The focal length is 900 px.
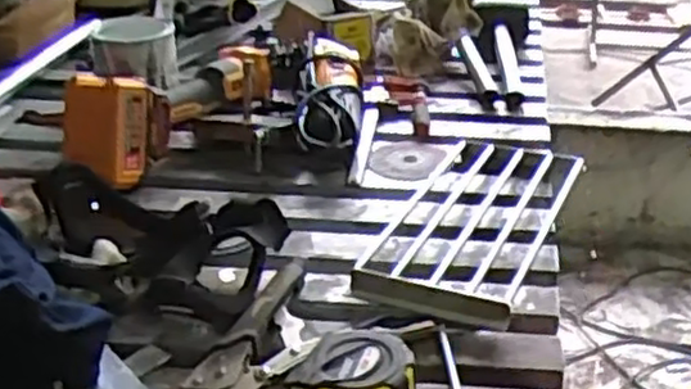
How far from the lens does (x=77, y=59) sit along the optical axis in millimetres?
1327

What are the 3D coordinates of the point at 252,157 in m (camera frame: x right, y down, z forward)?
(-0.104, -0.041, 1.049)

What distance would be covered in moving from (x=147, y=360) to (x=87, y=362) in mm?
63

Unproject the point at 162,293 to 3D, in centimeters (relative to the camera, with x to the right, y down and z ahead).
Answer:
(-13.9, 7.7, 70.6)

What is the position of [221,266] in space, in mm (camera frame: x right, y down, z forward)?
(-115, 68, 857)

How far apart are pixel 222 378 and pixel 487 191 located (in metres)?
0.401

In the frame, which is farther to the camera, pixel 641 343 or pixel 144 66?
pixel 641 343

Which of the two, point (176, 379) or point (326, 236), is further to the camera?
point (326, 236)

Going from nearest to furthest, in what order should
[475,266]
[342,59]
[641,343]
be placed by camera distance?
[475,266], [342,59], [641,343]

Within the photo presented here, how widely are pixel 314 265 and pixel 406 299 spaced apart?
0.368ft

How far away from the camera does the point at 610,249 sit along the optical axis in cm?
245.1

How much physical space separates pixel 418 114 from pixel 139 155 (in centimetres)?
35.9

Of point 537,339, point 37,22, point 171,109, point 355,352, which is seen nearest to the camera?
point 355,352

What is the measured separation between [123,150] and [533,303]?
0.467 meters

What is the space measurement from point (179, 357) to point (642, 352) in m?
1.594

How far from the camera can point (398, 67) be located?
1.270m

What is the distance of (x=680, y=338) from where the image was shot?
2.106 m

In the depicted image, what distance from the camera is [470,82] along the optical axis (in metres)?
1.278

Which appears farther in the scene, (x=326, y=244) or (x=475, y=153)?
(x=475, y=153)

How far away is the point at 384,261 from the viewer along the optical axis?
0.861 metres

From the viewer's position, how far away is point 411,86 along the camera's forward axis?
1225 millimetres

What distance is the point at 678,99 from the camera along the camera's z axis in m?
2.736

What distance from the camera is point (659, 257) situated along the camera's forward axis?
7.798ft
